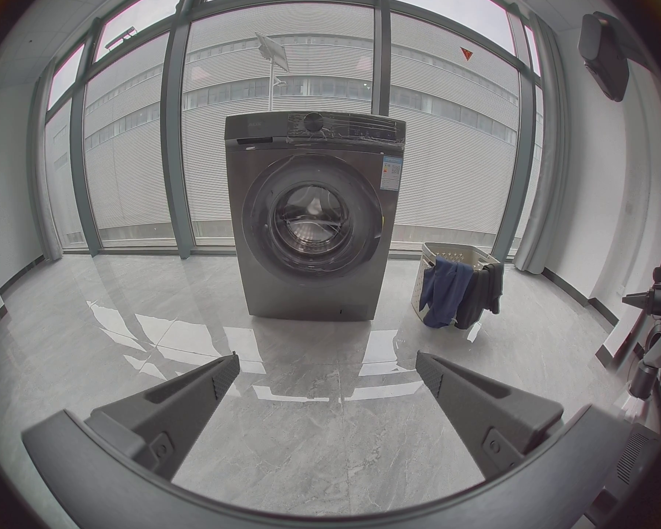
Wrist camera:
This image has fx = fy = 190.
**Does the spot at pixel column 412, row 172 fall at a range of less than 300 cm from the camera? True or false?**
True

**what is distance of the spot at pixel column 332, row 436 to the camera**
44.1 cm

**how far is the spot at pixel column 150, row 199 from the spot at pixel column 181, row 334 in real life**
131.9 cm

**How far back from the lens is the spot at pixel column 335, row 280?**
75.8 cm

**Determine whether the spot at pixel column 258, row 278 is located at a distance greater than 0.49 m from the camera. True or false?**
True

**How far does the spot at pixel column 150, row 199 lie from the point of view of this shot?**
117.8 cm

